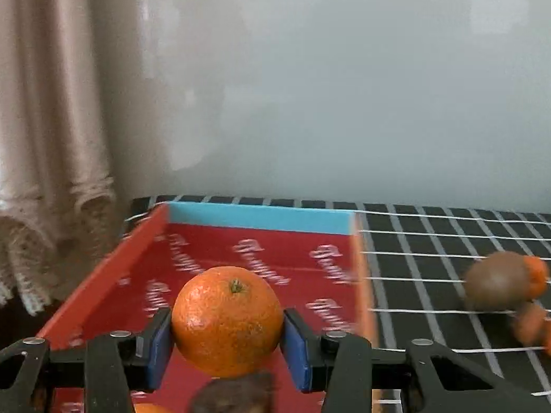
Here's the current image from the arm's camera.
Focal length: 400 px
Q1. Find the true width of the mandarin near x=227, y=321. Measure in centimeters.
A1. 3.7 centimeters

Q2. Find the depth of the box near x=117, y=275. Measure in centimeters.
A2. 27.1 centimeters

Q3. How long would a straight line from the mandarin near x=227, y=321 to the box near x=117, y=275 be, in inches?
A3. 6.6 inches

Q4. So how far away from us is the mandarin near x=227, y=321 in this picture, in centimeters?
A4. 12.3 centimeters

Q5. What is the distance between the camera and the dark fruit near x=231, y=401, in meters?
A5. 0.183 meters

